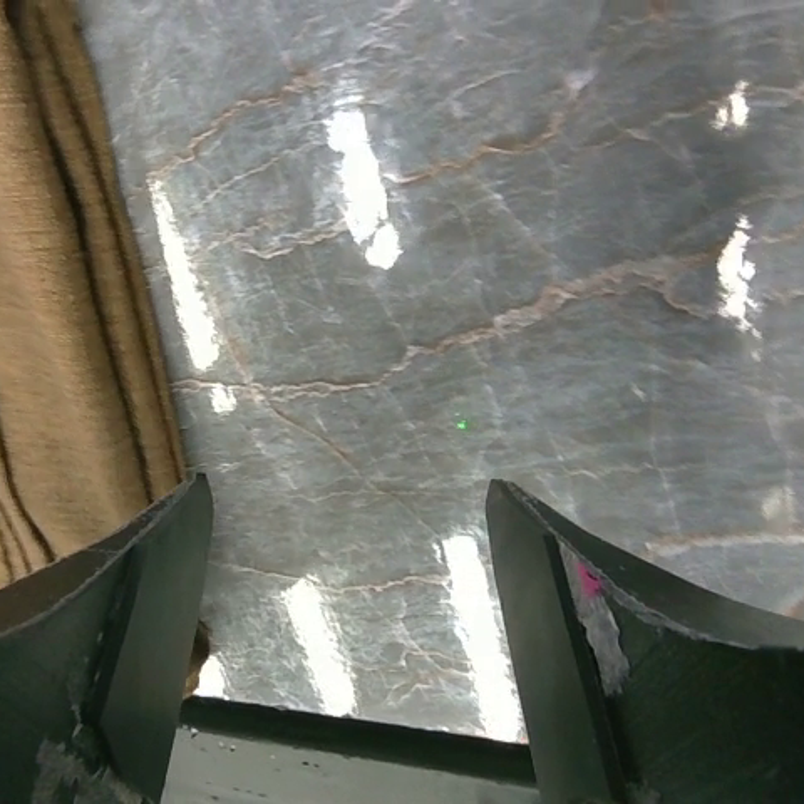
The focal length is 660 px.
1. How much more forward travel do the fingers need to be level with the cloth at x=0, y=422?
5.9 cm more.
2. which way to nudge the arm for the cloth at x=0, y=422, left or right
It's left for the cloth at x=0, y=422.
